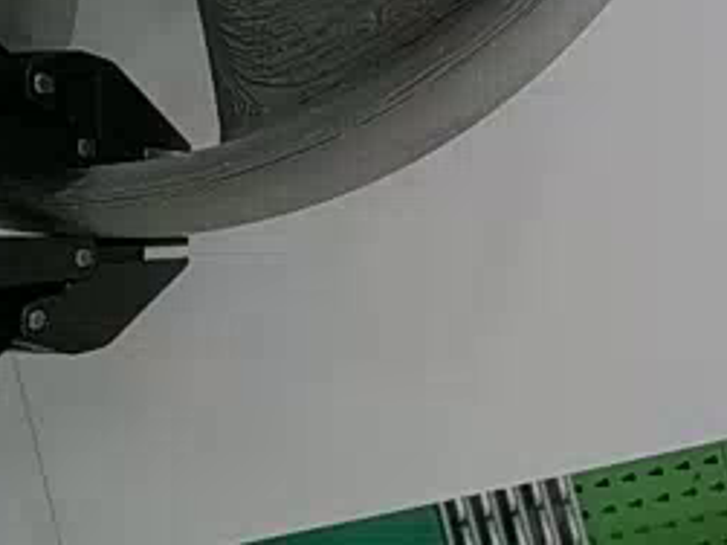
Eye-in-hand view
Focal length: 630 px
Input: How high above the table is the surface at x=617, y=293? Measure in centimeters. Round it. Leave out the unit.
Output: 0
